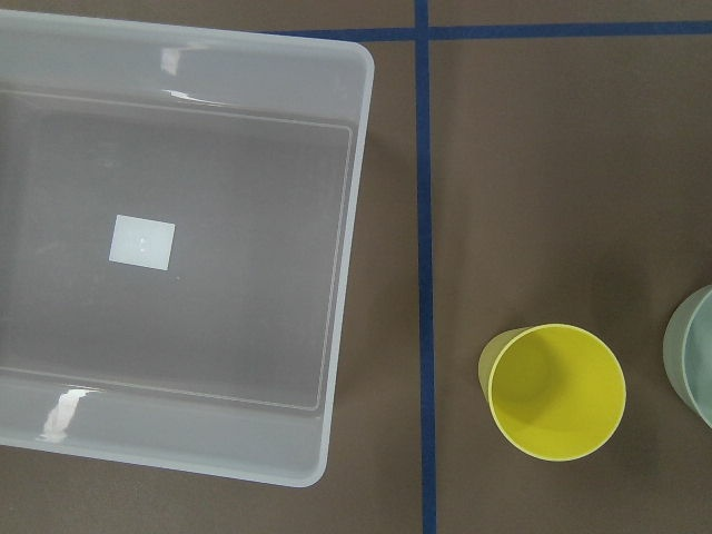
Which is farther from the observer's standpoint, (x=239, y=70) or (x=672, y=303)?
(x=672, y=303)

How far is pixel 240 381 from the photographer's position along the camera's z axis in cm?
37.7

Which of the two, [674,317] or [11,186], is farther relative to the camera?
[11,186]

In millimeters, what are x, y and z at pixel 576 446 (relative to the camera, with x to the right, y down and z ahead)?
(130, 104, 304)

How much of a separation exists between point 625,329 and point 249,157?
30.0cm

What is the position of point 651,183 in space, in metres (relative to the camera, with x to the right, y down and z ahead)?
(0.212, -0.063, 0.372)

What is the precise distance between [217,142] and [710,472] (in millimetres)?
427

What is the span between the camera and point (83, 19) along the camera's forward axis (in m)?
0.289

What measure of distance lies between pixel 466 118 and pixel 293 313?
0.191 metres

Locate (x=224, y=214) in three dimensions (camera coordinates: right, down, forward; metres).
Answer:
(-0.098, -0.041, 0.382)

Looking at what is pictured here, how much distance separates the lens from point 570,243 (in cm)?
37.3

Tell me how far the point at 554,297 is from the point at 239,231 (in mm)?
234

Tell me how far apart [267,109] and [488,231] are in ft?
0.609

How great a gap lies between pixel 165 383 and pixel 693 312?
0.366 m

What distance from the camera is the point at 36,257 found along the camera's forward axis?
0.387 metres

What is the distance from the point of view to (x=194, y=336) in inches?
14.94

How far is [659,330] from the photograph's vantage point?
0.370m

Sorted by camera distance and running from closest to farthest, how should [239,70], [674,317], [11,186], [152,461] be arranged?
[152,461] → [239,70] → [674,317] → [11,186]

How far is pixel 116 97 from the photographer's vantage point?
0.388m

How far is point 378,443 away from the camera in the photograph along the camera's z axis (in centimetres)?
37.3

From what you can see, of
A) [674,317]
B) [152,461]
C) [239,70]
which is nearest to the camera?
[152,461]

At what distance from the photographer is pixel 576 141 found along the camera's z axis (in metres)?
0.375

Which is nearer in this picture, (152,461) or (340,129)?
(152,461)
